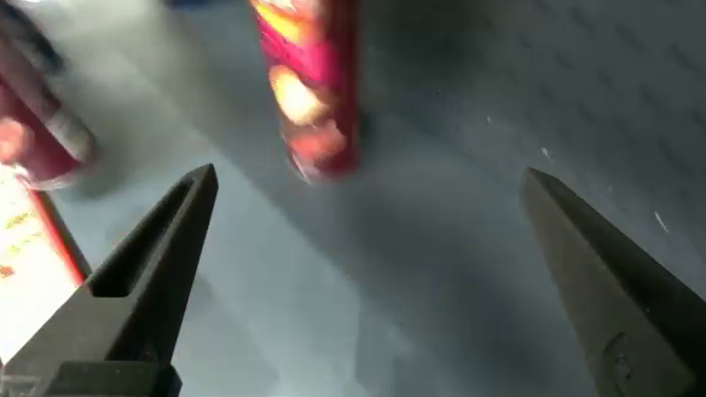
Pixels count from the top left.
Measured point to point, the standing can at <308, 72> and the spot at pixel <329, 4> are 4.7 cm apart.
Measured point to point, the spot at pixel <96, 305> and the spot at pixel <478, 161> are 31.3 cm apart.
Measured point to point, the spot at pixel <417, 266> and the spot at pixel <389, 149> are 11.3 cm apart.
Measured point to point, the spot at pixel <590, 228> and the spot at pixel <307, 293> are 21.2 cm apart.
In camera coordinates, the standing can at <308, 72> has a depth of 26.7 cm.
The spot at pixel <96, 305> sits 7.1 cm from the camera.
